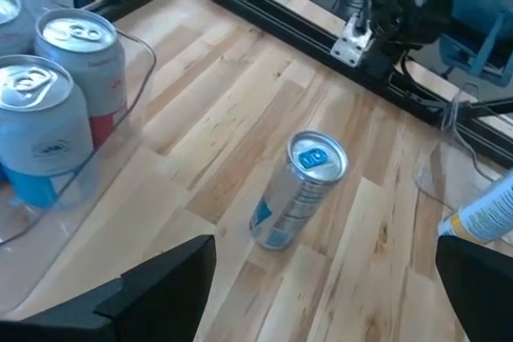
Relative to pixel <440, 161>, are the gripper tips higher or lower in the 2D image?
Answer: lower
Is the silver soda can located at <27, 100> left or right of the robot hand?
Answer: left
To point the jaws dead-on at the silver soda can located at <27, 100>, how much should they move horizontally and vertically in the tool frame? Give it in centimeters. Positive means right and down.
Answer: [-18.9, -3.6]
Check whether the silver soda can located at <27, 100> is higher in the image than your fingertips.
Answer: yes
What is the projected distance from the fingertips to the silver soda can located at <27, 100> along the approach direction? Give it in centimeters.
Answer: 13.1
